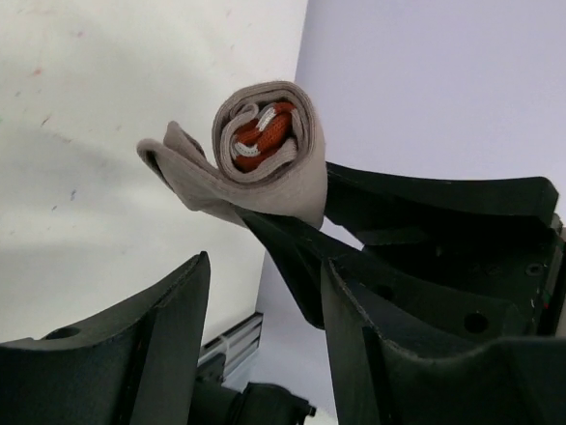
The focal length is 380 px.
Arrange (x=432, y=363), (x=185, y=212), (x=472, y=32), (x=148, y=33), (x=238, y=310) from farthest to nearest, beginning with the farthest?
(x=472, y=32) > (x=238, y=310) > (x=185, y=212) > (x=148, y=33) > (x=432, y=363)

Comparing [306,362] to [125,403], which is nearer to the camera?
[125,403]

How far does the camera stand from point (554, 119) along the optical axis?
617mm

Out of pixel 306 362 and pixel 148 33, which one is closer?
pixel 148 33

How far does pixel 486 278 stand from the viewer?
0.137m

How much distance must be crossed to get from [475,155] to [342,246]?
59.1cm

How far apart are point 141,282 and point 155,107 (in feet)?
0.514

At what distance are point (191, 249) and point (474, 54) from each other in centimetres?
58.3

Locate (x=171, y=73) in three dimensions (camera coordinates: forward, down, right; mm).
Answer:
(335, -123, -99)

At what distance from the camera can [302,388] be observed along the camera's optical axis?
0.726 metres

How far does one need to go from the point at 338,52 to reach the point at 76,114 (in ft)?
1.911

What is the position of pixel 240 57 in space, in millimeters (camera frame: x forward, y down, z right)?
(463, -189, -53)

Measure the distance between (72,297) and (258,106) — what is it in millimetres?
216

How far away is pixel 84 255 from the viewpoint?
0.887ft

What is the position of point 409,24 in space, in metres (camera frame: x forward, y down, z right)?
(0.686, -0.340, 0.228)

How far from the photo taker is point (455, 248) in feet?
0.496

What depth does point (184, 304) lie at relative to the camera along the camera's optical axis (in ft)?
0.363

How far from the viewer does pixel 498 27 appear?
2.118 feet

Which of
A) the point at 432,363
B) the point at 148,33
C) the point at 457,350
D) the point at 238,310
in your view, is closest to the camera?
the point at 432,363

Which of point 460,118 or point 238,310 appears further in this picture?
point 460,118

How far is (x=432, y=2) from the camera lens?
0.676 meters

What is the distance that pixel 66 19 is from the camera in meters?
0.226

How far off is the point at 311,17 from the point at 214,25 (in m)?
0.408
